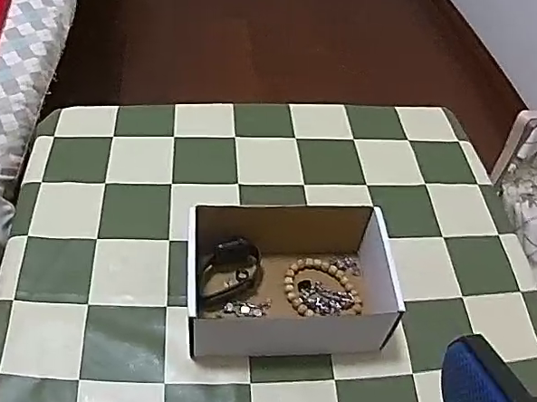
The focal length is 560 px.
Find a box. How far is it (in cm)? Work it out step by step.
Location: (285, 234)
Endpoints: (295, 206), (295, 355)
Size in the image = 355 - 206 = 149 px
True size ≈ 14.2 cm
Distance from the camera = focal length · true size / size in the image = 560 · 14.2 / 149 = 53.4 cm
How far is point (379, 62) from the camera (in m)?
1.635
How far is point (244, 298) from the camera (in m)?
0.528
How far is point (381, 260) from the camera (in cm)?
49.4
